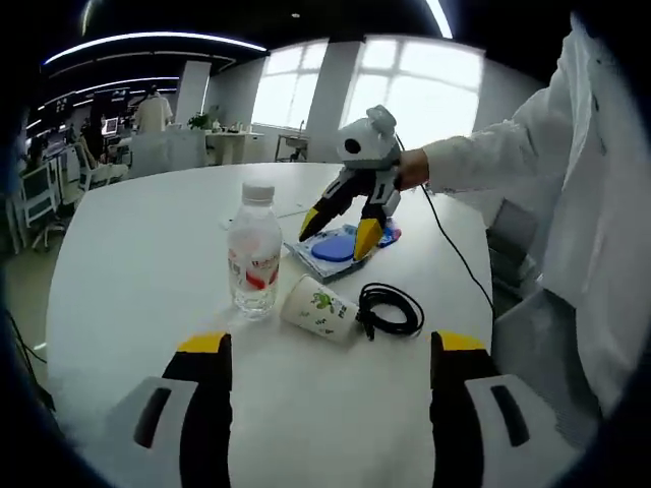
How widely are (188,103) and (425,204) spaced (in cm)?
586.0

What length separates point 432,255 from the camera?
55.7cm

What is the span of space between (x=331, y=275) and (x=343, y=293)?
0.038 meters

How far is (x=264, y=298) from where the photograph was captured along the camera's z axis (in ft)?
0.800

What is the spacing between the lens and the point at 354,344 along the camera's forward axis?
263mm

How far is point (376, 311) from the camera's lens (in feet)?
1.074

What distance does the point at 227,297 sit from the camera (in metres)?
0.279

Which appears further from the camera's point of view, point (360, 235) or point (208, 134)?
point (208, 134)

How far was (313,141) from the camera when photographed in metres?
3.097

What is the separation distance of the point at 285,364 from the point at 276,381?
0.026m

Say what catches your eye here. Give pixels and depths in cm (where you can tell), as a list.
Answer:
- blue disc (342, 250): 44.7 cm
- white table (132, 264)
- white paper cup (317, 309): 23.8 cm
- coiled black cable (390, 310)
- clear water bottle (253, 253)

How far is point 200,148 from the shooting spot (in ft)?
3.137

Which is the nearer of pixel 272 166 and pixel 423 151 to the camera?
pixel 423 151

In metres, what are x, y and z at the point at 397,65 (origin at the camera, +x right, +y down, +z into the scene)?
(0.866, -2.322, 2.008)

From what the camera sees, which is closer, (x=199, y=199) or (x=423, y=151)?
(x=423, y=151)

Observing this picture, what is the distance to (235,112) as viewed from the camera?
4.170 m

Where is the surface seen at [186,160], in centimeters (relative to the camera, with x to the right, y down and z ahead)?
(-77.7, -43.9, 89.7)

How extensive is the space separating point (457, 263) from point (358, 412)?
1.701ft
